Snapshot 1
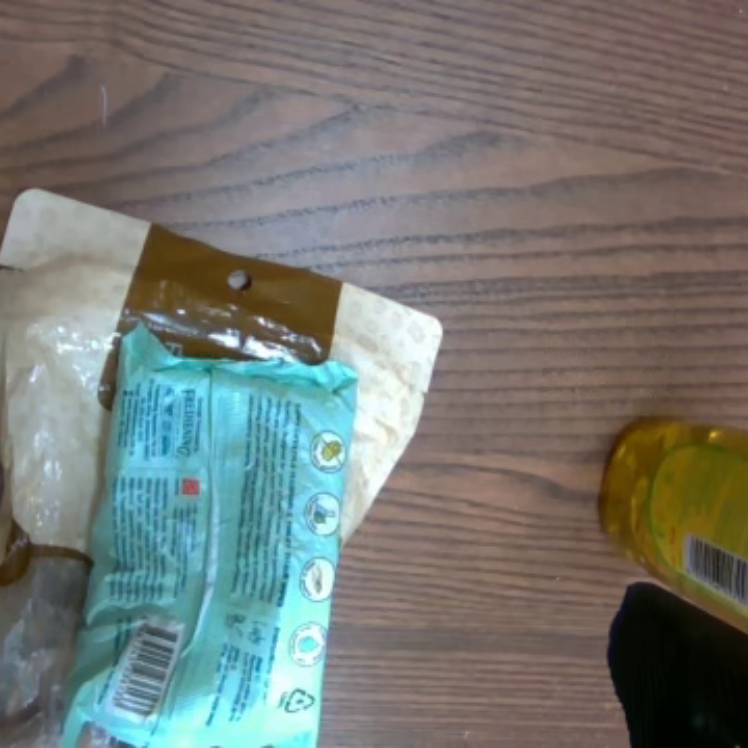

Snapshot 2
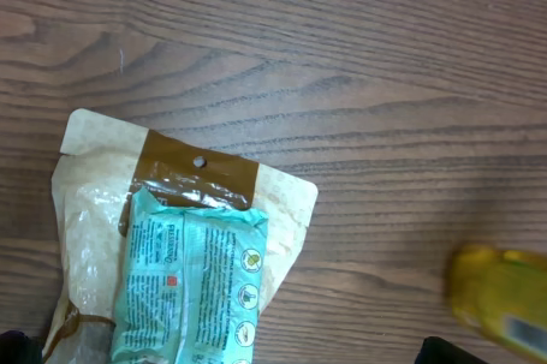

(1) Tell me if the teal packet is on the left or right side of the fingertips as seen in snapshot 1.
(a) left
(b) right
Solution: (a) left
